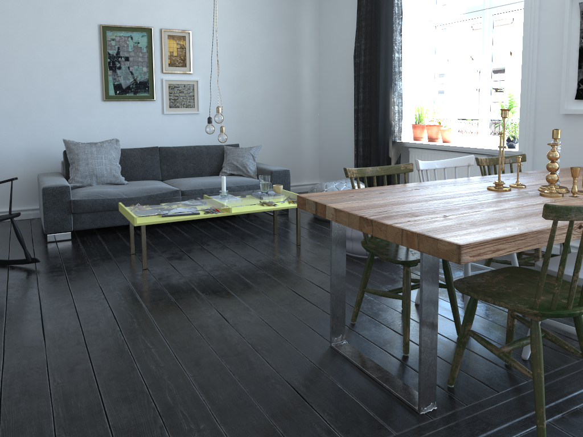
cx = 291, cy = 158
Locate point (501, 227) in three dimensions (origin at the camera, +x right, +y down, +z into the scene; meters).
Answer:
(0.72, 0.24, 1.72)

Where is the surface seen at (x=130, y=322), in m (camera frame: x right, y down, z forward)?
(-0.86, 0.87, 2.67)

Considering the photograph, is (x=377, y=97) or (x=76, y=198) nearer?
(x=76, y=198)

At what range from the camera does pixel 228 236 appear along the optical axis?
441 centimetres

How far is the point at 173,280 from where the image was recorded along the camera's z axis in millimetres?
3294

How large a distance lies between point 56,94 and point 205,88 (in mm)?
1617

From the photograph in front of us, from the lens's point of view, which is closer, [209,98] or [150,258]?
[150,258]

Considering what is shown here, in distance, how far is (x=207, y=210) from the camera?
3794 mm

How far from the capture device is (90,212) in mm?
4401

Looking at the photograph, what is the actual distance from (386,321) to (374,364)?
496 mm

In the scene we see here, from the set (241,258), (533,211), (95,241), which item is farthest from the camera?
(95,241)

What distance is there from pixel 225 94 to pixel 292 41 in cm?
115

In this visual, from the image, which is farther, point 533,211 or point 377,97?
point 377,97

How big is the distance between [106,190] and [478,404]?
12.0 feet

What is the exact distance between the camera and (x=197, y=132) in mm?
5987

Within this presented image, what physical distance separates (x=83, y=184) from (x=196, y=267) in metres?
1.83

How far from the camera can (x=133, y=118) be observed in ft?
18.4

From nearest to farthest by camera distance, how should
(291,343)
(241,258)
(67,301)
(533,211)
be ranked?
(533,211), (291,343), (67,301), (241,258)

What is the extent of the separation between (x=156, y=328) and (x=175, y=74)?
3.76m

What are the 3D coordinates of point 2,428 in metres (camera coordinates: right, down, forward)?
(-1.03, 0.96, 1.78)

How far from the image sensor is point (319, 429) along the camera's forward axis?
1771mm

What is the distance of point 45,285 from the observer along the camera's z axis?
3222 millimetres

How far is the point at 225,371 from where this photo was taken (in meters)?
2.17
